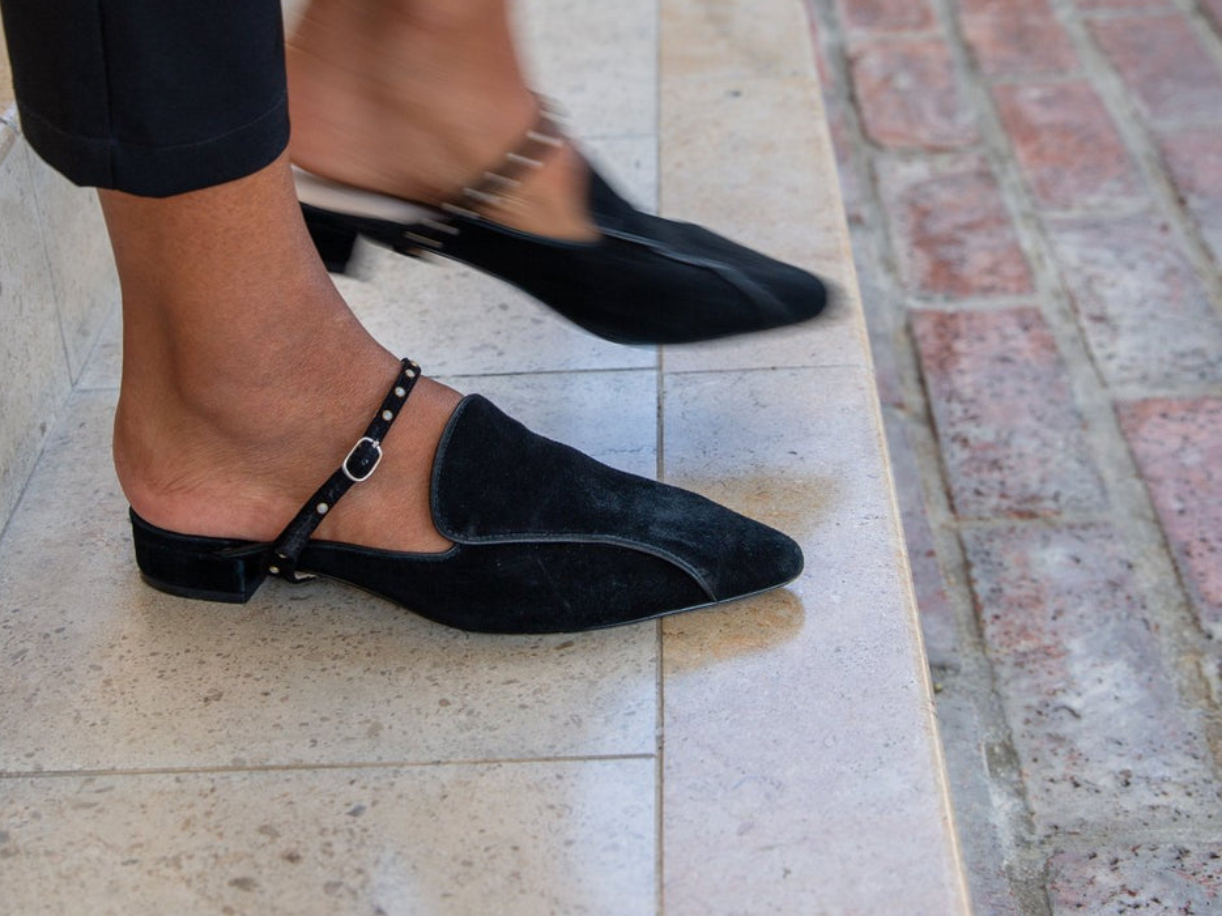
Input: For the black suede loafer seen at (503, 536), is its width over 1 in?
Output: Yes.
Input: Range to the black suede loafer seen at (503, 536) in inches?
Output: 44.3 in.
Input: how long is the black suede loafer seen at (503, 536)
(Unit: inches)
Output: 10.3 in.
